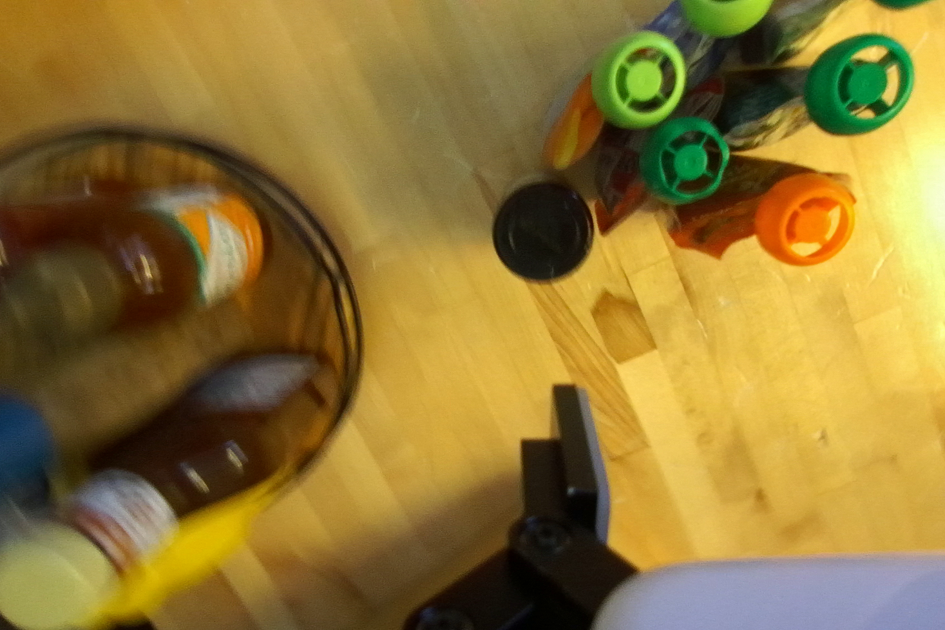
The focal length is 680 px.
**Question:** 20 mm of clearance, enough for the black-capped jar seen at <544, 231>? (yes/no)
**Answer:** No.

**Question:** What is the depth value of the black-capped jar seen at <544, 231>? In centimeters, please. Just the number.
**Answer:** 29

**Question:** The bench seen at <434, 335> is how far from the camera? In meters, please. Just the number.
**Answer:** 0.42

